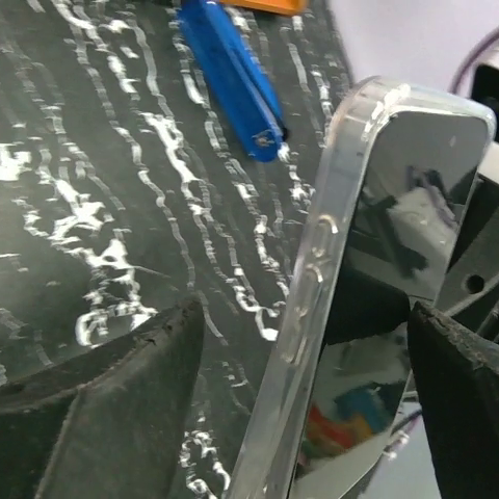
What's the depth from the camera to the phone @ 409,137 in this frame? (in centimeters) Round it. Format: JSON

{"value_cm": 11}

